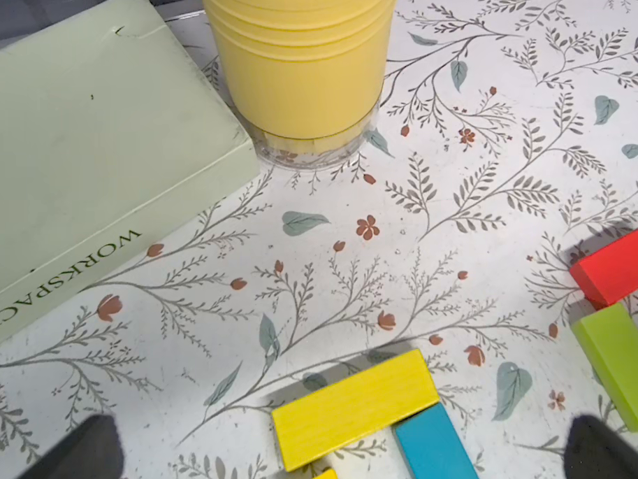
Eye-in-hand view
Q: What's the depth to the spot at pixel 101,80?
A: 329 mm.
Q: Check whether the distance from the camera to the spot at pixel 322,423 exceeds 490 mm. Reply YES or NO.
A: NO.
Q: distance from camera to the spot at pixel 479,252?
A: 317 mm.
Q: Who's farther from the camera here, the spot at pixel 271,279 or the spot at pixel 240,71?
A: The spot at pixel 271,279.
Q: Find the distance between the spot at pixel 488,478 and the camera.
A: 269 mm.
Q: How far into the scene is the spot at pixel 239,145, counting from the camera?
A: 306 mm.
